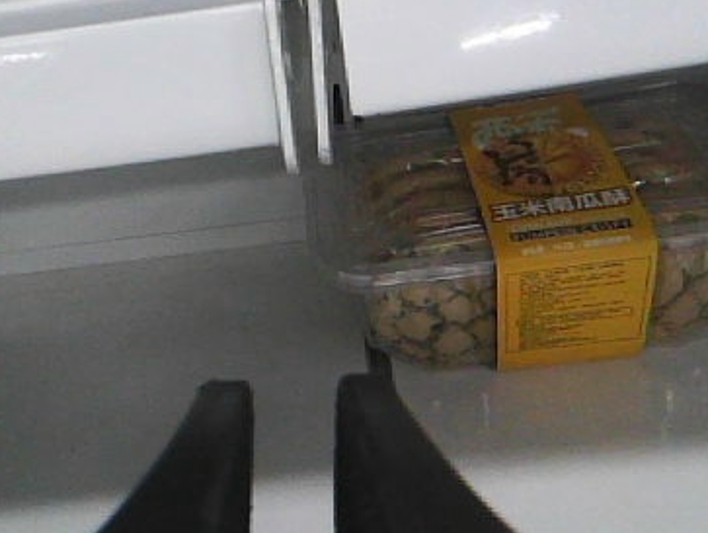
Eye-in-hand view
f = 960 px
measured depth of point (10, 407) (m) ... 0.55
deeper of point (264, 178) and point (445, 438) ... point (264, 178)
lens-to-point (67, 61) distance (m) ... 0.18
